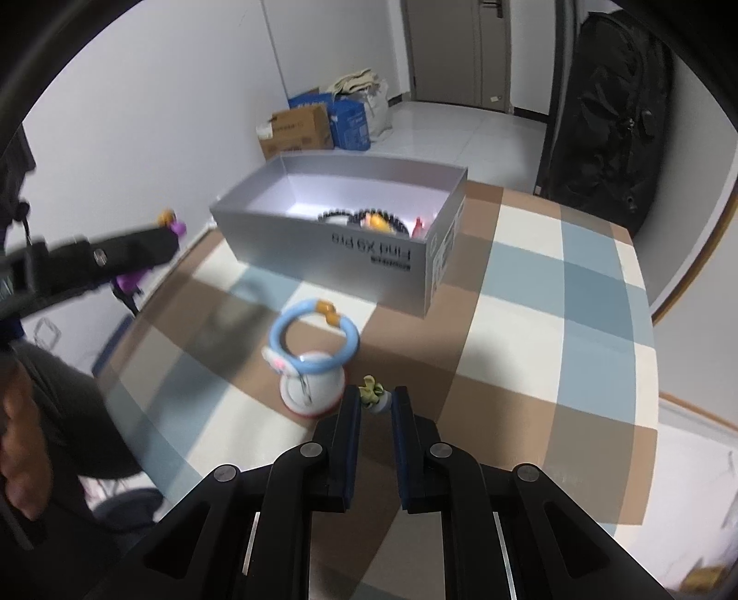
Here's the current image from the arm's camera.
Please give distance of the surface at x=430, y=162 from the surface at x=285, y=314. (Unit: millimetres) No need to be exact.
150
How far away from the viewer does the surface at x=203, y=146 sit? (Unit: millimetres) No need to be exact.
760
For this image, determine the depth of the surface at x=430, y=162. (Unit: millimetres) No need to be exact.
183
